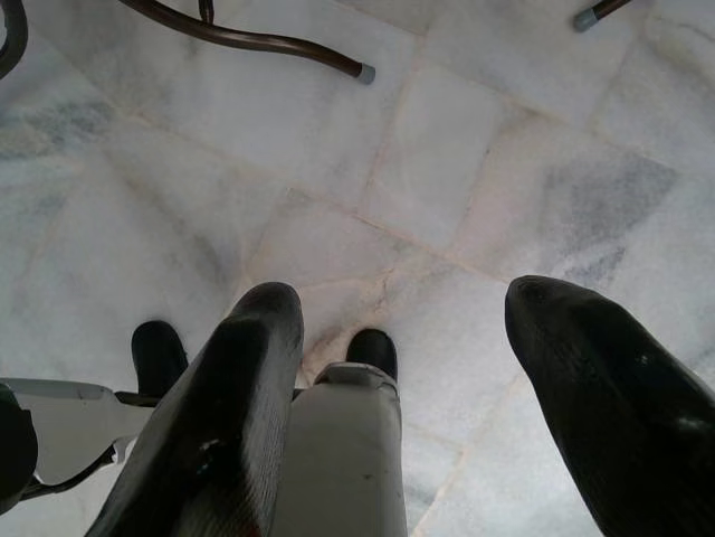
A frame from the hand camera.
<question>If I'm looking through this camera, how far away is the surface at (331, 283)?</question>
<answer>~66.3 centimeters</answer>
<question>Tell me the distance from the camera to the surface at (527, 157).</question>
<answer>~66.8 centimeters</answer>
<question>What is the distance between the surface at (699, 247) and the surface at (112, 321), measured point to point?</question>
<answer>~87.2 centimeters</answer>
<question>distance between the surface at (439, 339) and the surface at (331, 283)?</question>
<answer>~17.6 centimeters</answer>
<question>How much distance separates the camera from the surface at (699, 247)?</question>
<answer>~64.0 centimeters</answer>
